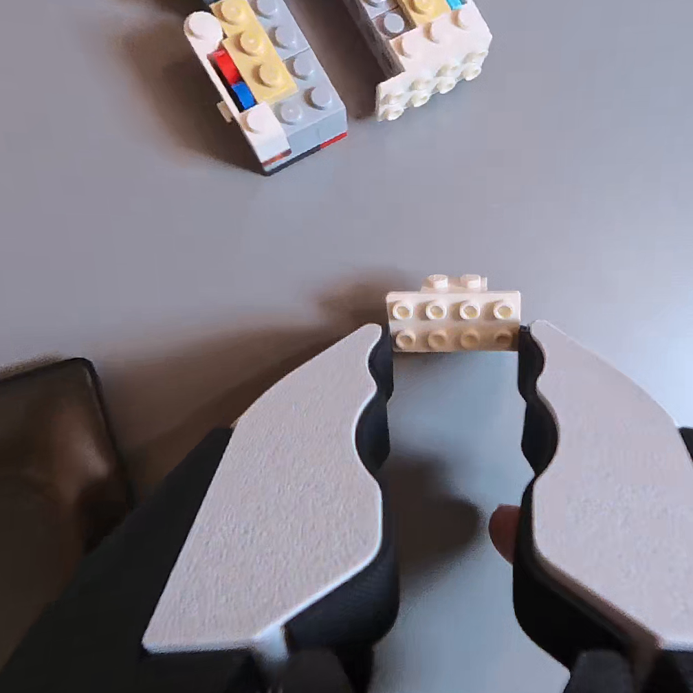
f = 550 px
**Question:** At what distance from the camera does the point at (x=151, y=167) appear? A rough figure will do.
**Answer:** About 6 inches.

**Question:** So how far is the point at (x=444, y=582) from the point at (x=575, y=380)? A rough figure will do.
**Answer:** The distance is about 3 inches.

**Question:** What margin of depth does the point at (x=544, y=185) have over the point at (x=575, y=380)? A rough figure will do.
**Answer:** Depth difference is 2 inches.

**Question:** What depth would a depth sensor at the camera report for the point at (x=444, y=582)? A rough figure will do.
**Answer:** 6 inches or so.

